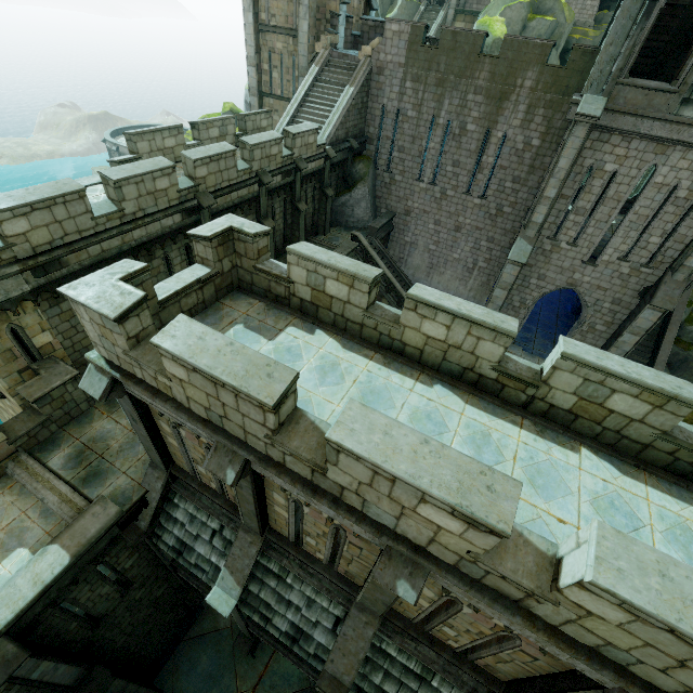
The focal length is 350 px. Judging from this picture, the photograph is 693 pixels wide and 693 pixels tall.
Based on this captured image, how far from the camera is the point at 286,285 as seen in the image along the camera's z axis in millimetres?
7988

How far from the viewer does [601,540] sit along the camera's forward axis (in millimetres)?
3566

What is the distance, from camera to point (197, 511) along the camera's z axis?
32.0ft

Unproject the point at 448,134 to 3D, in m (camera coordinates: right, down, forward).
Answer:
(6.00, -12.41, 20.31)

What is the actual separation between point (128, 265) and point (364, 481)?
5.55 m

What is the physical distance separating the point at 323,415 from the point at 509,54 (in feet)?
68.7

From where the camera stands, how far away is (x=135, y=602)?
1163 cm

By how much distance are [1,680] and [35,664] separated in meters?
1.37

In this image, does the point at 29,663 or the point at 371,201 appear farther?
the point at 371,201

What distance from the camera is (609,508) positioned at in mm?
5543

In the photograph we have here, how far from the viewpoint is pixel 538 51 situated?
54.5ft

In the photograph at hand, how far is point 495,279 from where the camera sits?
23.3 m

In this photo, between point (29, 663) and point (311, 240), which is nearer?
point (29, 663)

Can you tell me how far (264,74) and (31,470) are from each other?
87.8 feet

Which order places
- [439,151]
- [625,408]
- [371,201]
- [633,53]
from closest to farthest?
[625,408]
[633,53]
[439,151]
[371,201]

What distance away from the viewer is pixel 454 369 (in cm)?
707

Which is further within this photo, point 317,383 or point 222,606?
point 222,606

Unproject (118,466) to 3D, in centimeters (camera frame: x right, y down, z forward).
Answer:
(-653, 343, 993)

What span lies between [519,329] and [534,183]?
8444mm

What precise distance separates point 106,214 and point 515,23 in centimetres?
4223

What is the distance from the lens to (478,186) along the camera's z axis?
2112 centimetres

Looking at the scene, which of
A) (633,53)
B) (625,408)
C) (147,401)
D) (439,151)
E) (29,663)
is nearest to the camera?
(625,408)

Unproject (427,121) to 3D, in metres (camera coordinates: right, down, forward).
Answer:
(4.77, -13.27, 20.47)
